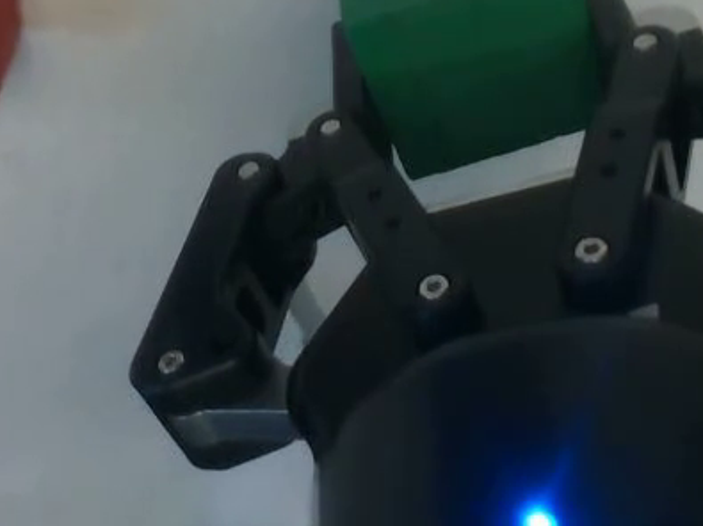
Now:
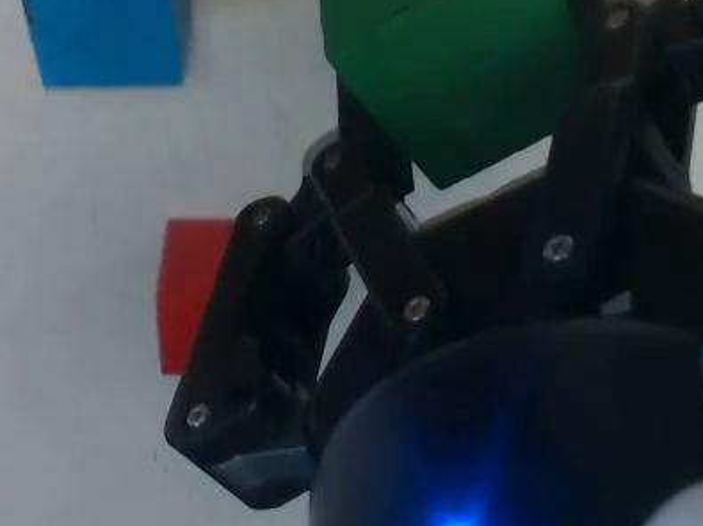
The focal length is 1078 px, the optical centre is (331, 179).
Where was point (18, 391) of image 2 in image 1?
out of view
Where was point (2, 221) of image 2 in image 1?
out of view
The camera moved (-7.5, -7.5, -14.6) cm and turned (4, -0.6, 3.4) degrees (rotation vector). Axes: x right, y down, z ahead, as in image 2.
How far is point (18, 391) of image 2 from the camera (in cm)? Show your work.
Same point in image 1: out of view, so can't triangulate
Depth ~ 55.3 cm
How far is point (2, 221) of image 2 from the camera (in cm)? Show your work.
Same point in image 1: out of view, so can't triangulate
Depth ~ 48.1 cm
